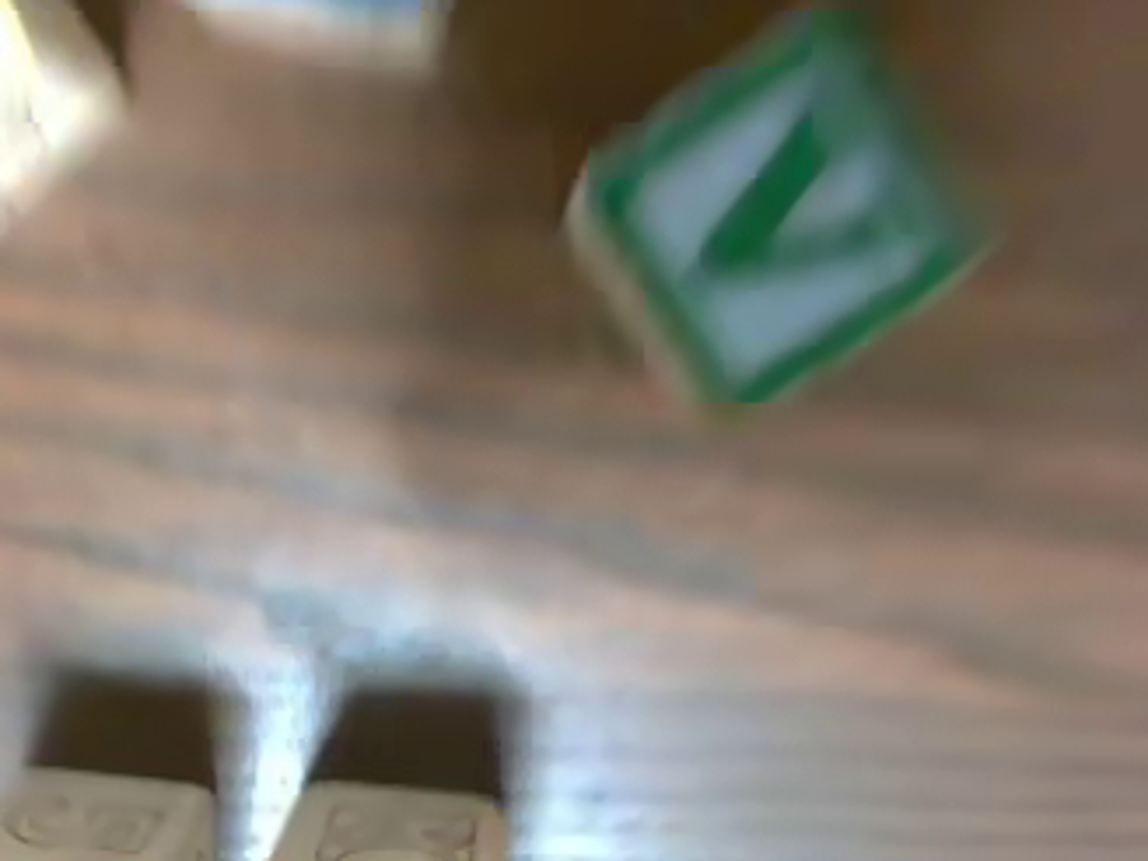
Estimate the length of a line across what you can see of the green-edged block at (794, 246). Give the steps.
True span ≈ 3.1 cm
Endpoints: (689, 90), (861, 345)
Span in pixels = √((861 − 689)² + (345 − 90)²) = 308 px
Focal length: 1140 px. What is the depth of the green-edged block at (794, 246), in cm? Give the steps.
Depth = focal length × true span / span in pixels = 1140 × 3.1 / 308 = 11.5 cm
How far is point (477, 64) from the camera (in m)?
0.140
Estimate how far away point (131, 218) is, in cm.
14.8
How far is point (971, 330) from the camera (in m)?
0.141
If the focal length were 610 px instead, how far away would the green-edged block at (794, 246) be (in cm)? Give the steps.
Depth = focal length × true span / span in pixels = 610 × 3.1 / 308 = 6.1 cm
